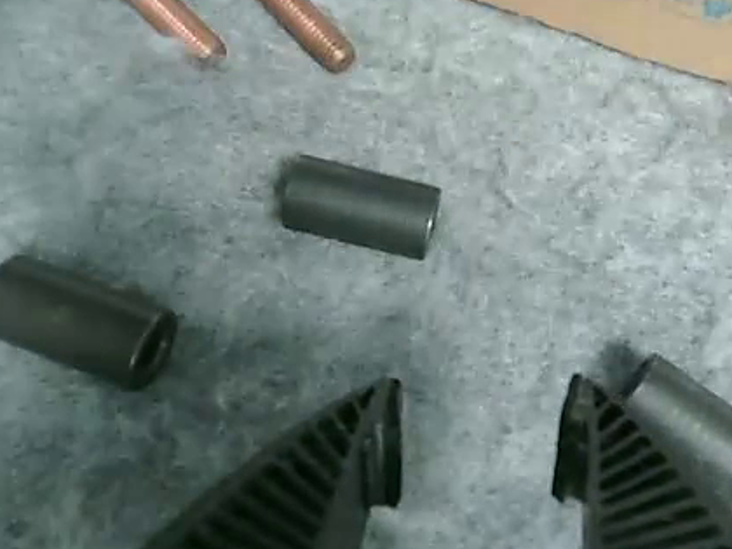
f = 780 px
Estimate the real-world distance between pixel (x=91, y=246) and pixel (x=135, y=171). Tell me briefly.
Best guess: 2.1 cm.

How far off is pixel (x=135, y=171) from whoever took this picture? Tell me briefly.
Maybe 19.4 cm.

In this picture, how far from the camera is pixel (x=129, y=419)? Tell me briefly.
Roughly 16.8 cm.

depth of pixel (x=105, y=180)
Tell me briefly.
19.3 cm.

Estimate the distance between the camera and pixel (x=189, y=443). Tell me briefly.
Looks like 16.6 cm.

